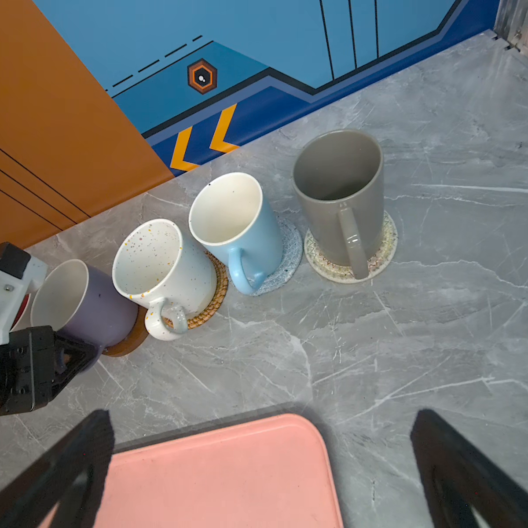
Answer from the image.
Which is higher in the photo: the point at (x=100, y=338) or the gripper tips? the point at (x=100, y=338)
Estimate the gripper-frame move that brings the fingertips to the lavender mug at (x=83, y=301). left 0.195 m, then down 0.099 m, then forward 0.207 m
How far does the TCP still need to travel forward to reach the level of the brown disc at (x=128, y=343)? 0.241 m
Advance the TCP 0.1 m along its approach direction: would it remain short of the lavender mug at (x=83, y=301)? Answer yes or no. yes
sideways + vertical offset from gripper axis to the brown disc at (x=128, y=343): left 0.178 m, then down 0.186 m
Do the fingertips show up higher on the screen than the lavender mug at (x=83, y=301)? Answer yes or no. no
